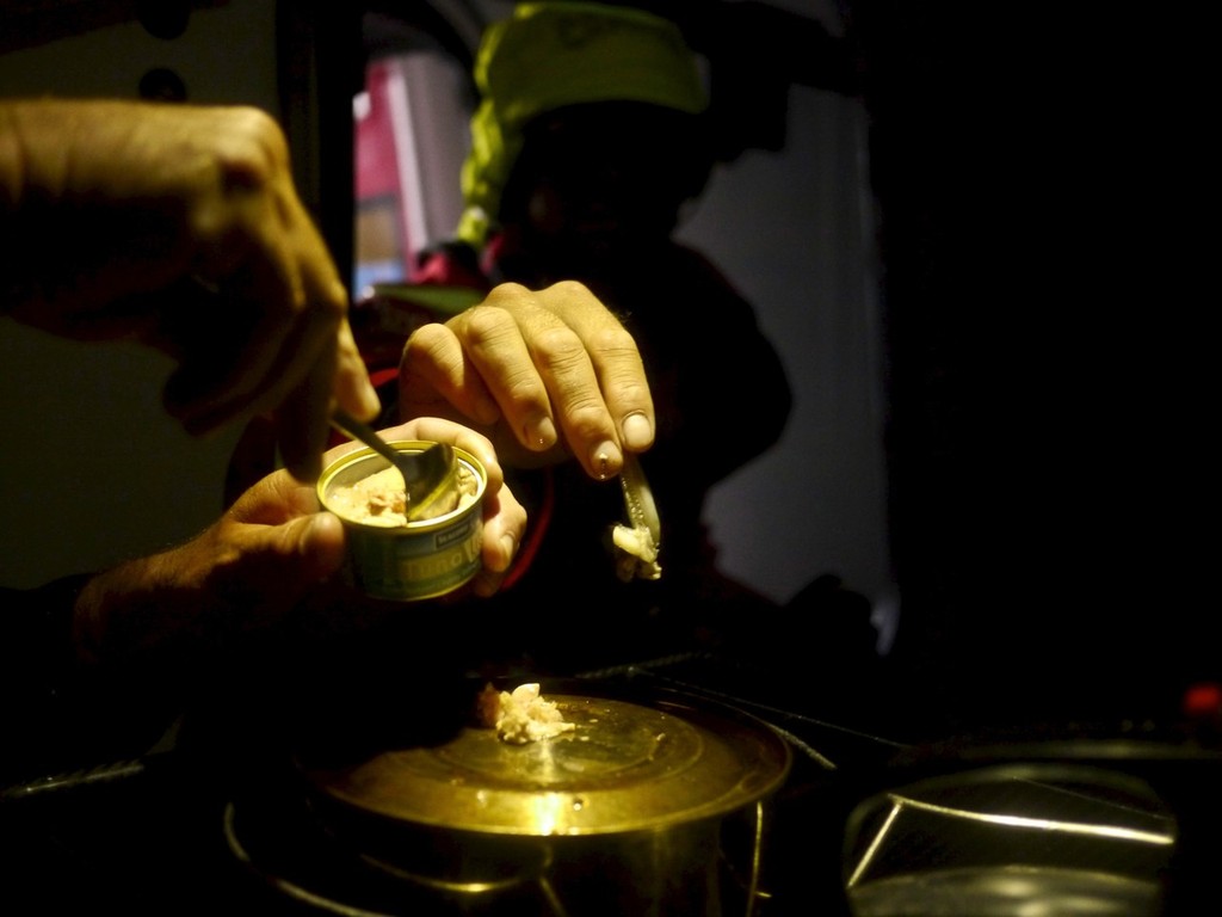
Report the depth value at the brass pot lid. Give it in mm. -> 462 millimeters
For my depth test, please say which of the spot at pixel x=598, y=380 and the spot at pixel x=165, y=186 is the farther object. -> the spot at pixel x=598, y=380
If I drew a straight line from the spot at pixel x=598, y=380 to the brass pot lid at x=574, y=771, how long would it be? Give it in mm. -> 216 millimeters
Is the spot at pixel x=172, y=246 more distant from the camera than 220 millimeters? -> yes
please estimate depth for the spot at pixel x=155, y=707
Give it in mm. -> 627 millimeters
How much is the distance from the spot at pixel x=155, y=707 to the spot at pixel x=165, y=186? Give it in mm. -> 357 millimeters
